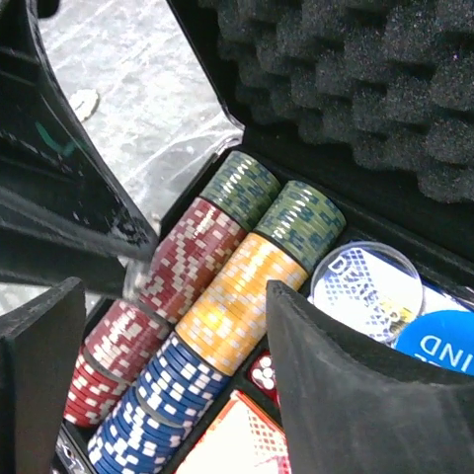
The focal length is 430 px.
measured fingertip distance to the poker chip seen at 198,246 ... 9.3 centimetres
